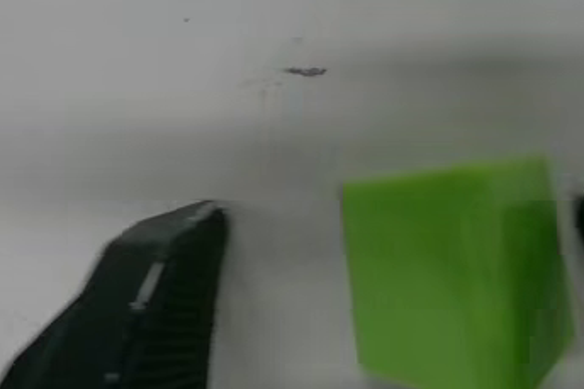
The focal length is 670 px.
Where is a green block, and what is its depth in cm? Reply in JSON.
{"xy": [454, 257], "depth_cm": 8.7}
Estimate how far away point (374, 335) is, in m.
0.096
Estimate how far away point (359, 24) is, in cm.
10.2
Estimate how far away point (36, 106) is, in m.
0.102
